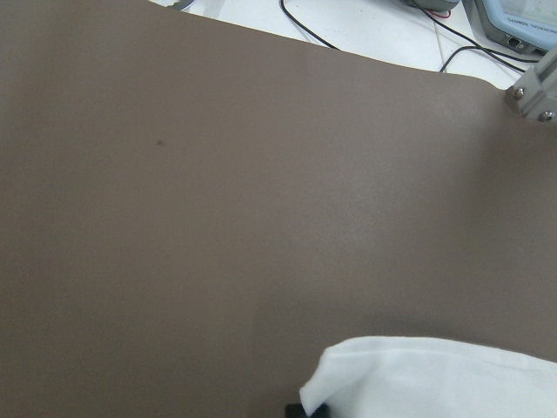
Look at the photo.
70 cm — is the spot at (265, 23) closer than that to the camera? Yes.
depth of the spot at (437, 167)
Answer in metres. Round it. 0.26 m.
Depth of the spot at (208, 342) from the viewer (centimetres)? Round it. 18 cm.
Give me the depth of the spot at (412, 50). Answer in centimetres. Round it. 51 cm.
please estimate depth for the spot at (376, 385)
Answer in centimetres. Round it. 17 cm.
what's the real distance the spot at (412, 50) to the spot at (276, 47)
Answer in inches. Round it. 12 in.
